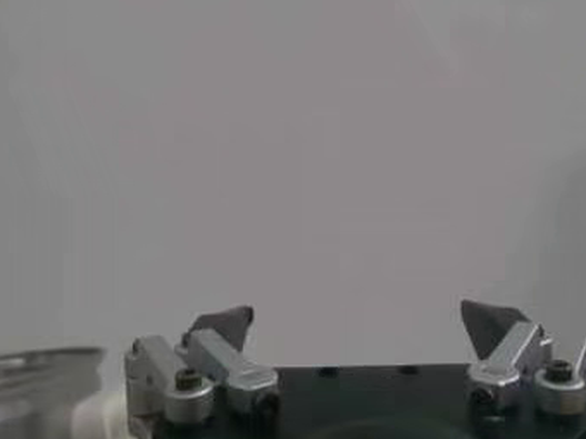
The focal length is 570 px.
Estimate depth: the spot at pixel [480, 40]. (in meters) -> 0.624
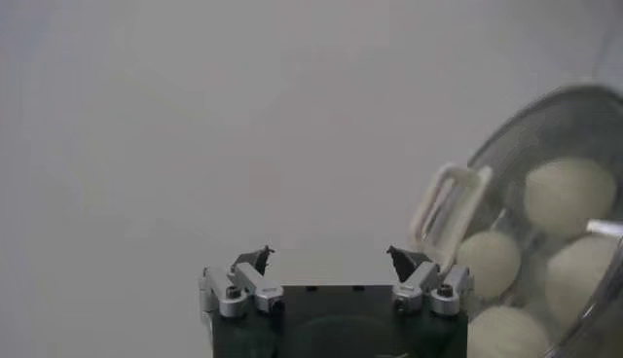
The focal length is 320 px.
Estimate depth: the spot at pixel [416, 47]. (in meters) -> 0.587
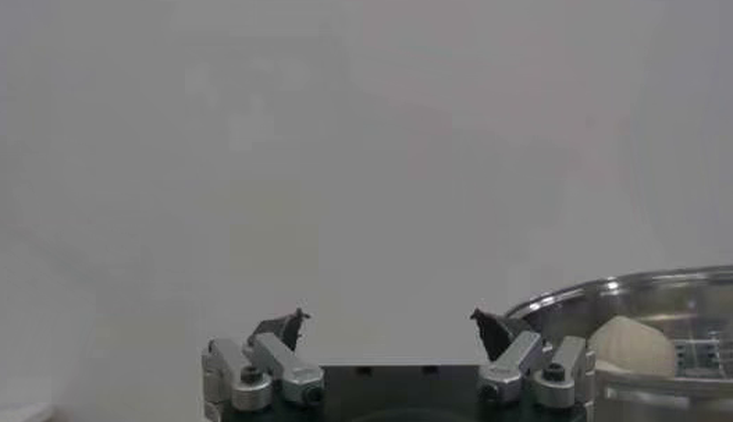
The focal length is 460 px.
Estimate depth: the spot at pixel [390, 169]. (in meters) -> 0.625
